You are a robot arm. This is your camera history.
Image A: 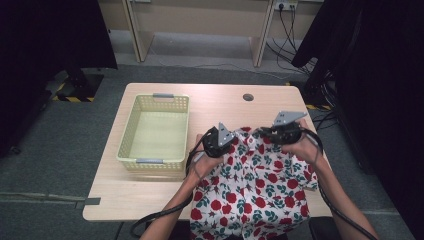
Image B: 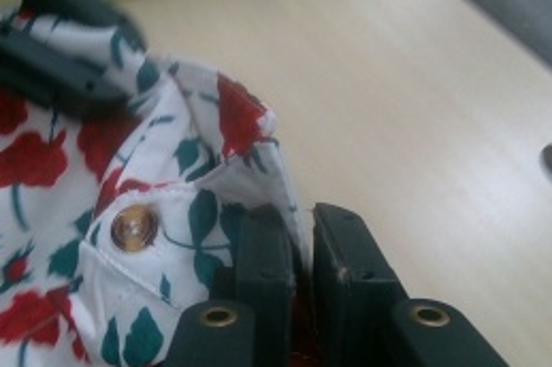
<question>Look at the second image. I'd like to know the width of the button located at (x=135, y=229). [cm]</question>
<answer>About 1.4 cm.</answer>
